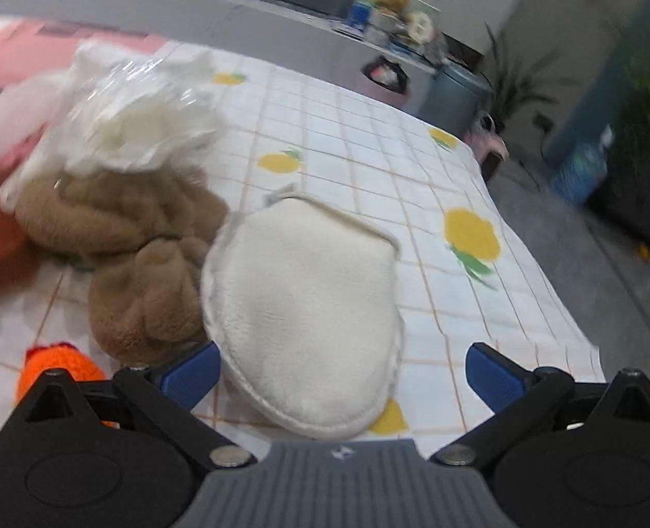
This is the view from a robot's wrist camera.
> What's the camera's distance to the surface at (520, 94) (cm)?
169.7 cm
> Find the distance between the orange ball near (70, 356) and the camera. Measure in cm.
12.9 cm
> What's nearer the camera in this picture, the brown plush toy near (134, 256) or the plastic bag near (134, 122)?
the plastic bag
